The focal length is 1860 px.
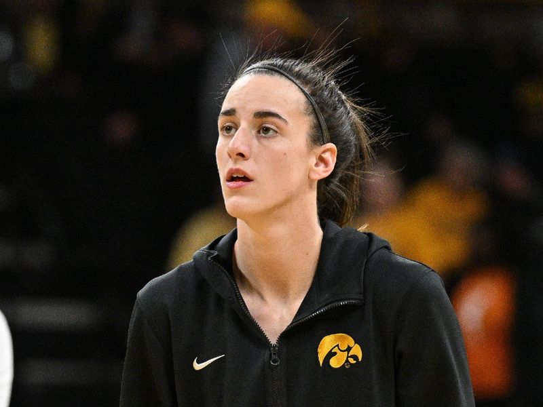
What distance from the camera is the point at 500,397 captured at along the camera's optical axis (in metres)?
13.5

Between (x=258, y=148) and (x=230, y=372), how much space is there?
0.79 m

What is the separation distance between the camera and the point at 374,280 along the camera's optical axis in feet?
21.1

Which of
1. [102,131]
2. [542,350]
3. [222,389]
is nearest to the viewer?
[222,389]

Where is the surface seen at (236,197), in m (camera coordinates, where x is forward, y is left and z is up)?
(6.44, 0.12, 0.02)

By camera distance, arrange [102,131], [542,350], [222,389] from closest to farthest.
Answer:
[222,389]
[542,350]
[102,131]

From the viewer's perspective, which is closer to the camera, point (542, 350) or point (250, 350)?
point (250, 350)

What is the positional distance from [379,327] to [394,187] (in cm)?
802

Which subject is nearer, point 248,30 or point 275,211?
point 275,211

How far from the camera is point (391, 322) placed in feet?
20.5

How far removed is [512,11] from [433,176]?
4.63m

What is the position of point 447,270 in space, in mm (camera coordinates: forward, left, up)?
(14141, -1339, -508)

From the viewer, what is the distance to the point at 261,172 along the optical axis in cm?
646

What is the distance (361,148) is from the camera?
7531 millimetres

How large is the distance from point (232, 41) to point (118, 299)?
99.8 inches

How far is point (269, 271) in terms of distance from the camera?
673cm

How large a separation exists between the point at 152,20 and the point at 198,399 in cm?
1094

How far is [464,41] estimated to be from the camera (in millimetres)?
18641

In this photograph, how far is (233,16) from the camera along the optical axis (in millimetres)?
17547

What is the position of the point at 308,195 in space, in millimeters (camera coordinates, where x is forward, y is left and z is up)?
(6855, -136, 29)

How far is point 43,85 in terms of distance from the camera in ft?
52.5

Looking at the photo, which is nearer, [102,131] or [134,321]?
[134,321]

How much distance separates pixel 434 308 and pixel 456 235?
27.5ft
